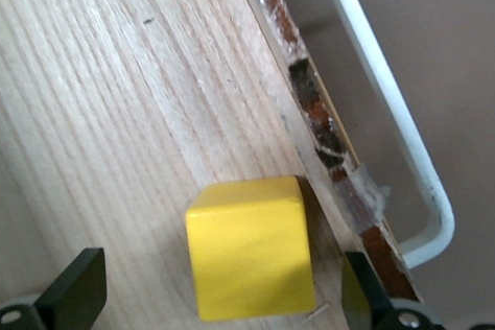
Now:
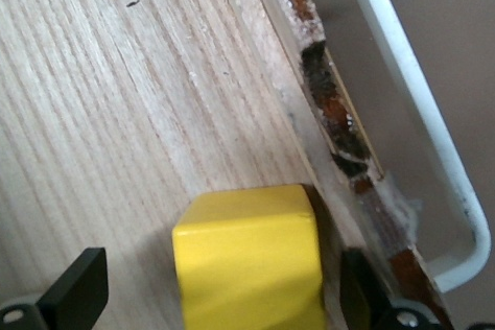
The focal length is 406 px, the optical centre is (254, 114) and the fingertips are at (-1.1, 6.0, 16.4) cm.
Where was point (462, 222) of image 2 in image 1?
[430, 207]
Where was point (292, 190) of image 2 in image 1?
[287, 181]
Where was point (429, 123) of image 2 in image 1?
[401, 123]
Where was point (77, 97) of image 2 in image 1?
[101, 102]
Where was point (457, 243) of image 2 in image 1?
[427, 225]
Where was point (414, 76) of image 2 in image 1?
[387, 83]
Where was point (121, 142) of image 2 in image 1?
[139, 140]
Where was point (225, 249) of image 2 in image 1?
[228, 229]
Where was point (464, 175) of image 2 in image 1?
[431, 167]
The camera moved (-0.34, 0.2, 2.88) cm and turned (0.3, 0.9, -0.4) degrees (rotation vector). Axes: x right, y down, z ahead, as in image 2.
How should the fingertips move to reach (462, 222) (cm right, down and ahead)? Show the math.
Match in image 1: (430, 207)
Lens distortion: small
With the camera's turn undone = (430, 207) rotated by (-0.3, -0.9, 0.4) degrees = (422, 210)
Parallax in x = 422 − 462 = -40 px
Pixels from centre = 422 − 254 = 168 px
Depth = (focal length × move right − pixels from centre × move ahead) / parallax = (406 × (-0.34) − 168 × 2.88) / (-40) = (-138.04 − 483.84) / (-40) = -621.88 / (-40) = 15.5 cm
Right of the camera = (x − centre x) × depth / focal length = (462 − 254) × 15.5 / 406 = 7.9 cm
Down from the camera = (y − centre y) × depth / focal length = (222 − 114) × 15.5 / 406 = 4.1 cm
Offset = (right, down, depth) − fingertips = (7.9, 4.1, 15.5) − (-1.1, 6.0, 16.4) = (9.0, -1.9, -0.9) cm
Between the fingers? no
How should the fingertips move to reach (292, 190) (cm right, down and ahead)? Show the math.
Match in image 1: (287, 181)
Lens distortion: small
With the camera's turn undone = (287, 181) rotated by (-0.3, -0.9, 0.4) degrees = (280, 183)
Parallax in x = 280 − 292 = -12 px
Pixels from centre = 280 − 254 = 26 px
Depth = (focal length × move right − pixels from centre × move ahead) / parallax = (406 × (-0.34) − 26 × 2.88) / (-12) = (-138.04 − 74.88) / (-12) = -212.92 / (-12) = 17.7 cm
Right of the camera = (x − centre x) × depth / focal length = (292 − 254) × 17.7 / 406 = 1.7 cm
Down from the camera = (y − centre y) × depth / focal length = (190 − 114) × 17.7 / 406 = 3.3 cm
Offset = (right, down, depth) − fingertips = (1.7, 3.3, 17.7) − (-1.1, 6.0, 16.4) = (2.8, -2.7, 1.3) cm
Between the fingers? no
